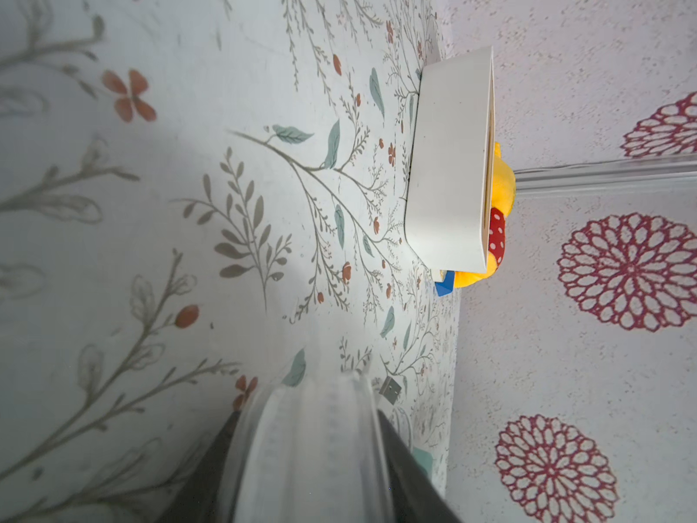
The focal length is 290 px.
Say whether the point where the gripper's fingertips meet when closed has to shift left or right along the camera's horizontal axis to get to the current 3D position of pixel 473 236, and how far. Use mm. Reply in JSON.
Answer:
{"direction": "right", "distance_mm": 112}

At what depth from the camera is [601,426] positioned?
1.892ft

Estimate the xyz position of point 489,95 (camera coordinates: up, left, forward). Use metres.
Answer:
(0.134, -0.119, 0.268)

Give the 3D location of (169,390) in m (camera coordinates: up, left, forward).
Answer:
(-0.031, 0.046, 0.070)

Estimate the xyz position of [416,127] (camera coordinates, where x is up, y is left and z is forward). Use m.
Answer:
(0.113, -0.059, 0.273)

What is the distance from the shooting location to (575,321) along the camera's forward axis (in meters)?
0.625

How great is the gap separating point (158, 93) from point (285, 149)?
4.9cm

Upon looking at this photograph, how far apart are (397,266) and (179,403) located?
17.7 cm

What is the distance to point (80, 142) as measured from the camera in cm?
5.4

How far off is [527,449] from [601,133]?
55.9 centimetres

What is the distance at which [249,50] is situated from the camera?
3.64 inches

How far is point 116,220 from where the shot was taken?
0.060 metres

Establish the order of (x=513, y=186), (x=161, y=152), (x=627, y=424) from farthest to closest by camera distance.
(x=627, y=424), (x=513, y=186), (x=161, y=152)

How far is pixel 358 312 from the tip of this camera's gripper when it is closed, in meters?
0.084

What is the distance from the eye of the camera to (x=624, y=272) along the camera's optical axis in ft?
2.006

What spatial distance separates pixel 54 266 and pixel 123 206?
1.7cm

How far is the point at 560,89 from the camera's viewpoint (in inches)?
19.41

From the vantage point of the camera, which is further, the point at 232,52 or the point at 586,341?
the point at 586,341

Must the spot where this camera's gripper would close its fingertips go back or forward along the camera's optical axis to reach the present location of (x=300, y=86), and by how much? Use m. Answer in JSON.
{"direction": "forward", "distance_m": 0.022}

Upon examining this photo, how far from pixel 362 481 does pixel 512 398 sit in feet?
2.267

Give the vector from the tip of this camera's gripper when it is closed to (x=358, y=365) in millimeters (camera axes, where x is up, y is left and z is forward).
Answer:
(-9, -16, 83)

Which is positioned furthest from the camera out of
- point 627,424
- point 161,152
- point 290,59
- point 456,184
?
point 627,424

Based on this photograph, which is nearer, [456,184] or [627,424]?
[456,184]

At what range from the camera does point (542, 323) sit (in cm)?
64.6

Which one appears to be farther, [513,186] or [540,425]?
[540,425]

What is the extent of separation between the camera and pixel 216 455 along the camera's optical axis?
72 mm

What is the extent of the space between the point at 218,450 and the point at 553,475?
0.727m
